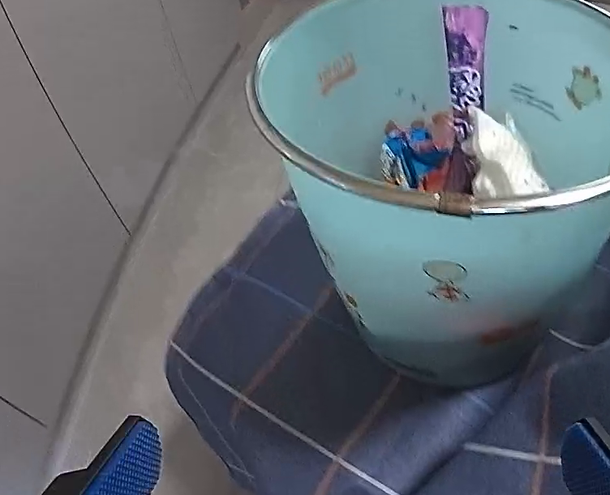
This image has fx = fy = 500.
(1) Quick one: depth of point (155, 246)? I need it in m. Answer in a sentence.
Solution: Seen from the camera, point (155, 246) lies at a depth of 0.983 m.
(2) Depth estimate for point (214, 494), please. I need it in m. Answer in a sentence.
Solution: The photo places point (214, 494) at a depth of 0.662 m.
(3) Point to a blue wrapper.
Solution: (406, 151)
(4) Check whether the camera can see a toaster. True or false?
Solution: False.
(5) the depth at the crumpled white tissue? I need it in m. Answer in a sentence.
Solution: In camera coordinates, the crumpled white tissue has a depth of 0.254 m.
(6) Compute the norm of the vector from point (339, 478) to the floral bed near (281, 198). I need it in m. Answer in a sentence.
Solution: I'd need a view that shows the floral bed, and this one doesn't.
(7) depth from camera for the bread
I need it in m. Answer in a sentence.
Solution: I can't find the bread in this picture.
